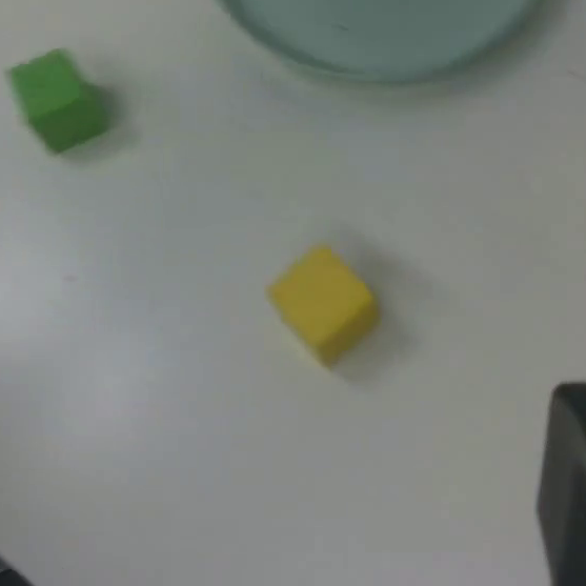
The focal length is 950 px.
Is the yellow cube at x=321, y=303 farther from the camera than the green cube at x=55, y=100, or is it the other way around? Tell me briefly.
The green cube sits farther back.

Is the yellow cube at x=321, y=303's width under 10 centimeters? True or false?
true

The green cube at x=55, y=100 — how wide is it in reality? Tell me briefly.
3.9 centimeters, roughly.

